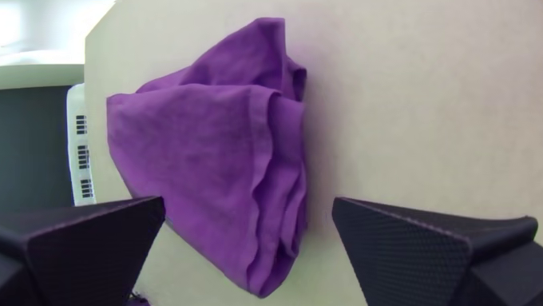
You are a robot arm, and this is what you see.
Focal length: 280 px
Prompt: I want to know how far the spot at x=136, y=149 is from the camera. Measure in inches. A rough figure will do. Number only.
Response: 9

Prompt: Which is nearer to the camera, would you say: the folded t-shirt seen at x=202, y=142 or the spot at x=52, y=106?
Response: folded t-shirt seen at x=202, y=142

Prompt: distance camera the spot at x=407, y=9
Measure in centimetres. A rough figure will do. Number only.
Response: 14

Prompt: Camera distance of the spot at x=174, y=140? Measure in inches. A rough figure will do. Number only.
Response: 8

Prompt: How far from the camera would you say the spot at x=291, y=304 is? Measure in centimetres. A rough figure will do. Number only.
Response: 24

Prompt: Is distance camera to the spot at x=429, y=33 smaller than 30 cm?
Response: yes

